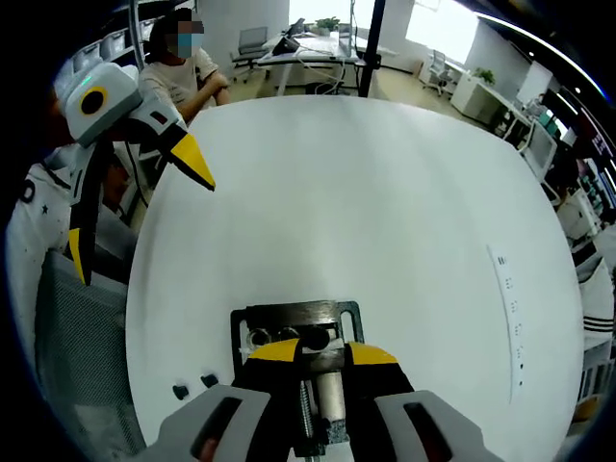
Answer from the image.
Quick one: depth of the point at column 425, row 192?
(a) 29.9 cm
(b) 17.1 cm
a
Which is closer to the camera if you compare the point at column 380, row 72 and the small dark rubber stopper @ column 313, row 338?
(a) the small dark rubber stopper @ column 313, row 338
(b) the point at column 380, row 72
a
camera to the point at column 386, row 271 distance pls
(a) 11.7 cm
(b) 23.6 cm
b
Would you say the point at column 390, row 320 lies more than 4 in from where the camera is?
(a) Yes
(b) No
a
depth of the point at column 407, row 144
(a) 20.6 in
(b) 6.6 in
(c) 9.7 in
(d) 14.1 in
d
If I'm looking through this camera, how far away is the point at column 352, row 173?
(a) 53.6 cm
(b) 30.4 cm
b
